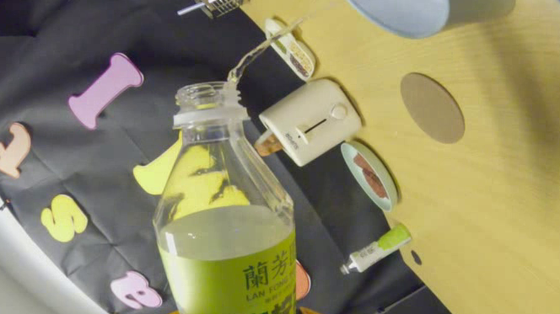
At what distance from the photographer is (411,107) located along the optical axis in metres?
0.394

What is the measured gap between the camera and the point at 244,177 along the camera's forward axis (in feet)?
0.331

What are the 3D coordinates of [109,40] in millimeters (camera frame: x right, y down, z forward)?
(-522, -467, 676)

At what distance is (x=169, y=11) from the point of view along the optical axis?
2.219 ft

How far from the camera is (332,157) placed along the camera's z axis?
0.833 metres

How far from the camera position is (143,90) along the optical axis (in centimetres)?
73.4

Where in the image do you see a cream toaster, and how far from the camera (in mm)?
(309, 120), 506 mm

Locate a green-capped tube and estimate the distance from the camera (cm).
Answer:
[377, 249], 66.7 cm

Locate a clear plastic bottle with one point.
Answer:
(227, 242)

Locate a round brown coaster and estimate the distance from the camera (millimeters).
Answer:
(432, 108), 343 millimeters

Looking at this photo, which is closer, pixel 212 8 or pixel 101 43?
pixel 212 8

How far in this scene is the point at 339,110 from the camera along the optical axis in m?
0.516

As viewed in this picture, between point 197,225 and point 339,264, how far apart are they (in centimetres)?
96.7

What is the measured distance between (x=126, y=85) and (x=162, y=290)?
2.918ft

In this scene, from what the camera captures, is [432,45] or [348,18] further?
[348,18]

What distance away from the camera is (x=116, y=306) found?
0.887m

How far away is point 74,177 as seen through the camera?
2.484ft

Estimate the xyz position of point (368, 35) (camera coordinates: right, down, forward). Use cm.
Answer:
(14.0, -21.9, 36.4)

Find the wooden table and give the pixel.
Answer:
(539,226)

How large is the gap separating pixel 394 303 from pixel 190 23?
1415 millimetres

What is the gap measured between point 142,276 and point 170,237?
103.7 cm

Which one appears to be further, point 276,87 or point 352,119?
point 276,87
